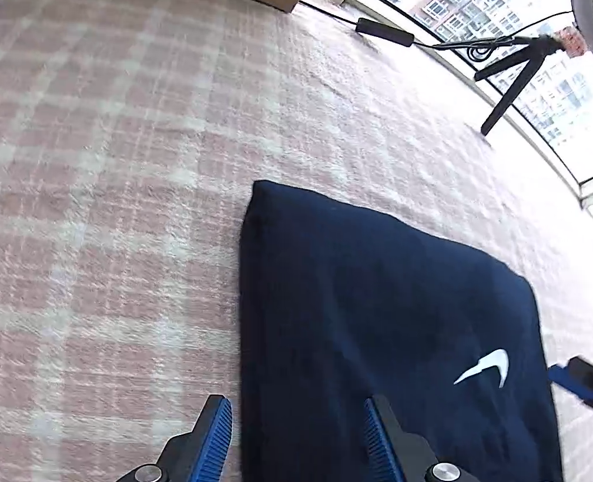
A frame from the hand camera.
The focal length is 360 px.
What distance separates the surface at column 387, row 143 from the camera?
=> approx. 34.3 centimeters
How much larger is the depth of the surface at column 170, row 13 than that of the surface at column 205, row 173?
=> approx. 6.0 centimeters
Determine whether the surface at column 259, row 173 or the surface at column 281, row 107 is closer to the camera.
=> the surface at column 259, row 173
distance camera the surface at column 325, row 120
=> approx. 30.8 centimeters
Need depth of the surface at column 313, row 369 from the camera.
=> approx. 18.3 centimeters
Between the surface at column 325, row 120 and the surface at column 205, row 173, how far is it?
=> approx. 13.5 centimeters
